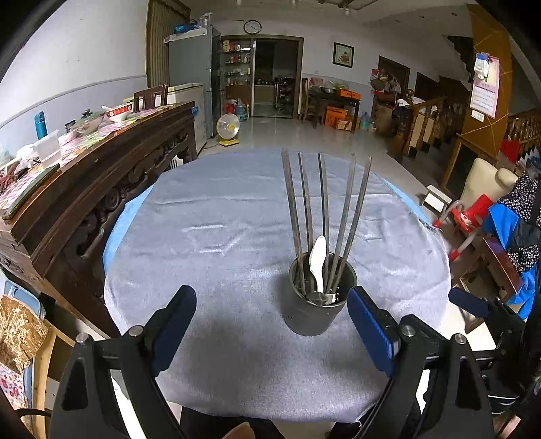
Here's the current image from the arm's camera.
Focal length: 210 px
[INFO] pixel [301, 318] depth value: 233 mm.
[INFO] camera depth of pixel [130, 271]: 321 mm.
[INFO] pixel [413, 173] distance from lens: 2328 mm.
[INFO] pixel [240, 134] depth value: 3007 mm.
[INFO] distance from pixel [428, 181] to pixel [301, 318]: 2812 mm.
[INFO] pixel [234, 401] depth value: 188 mm.
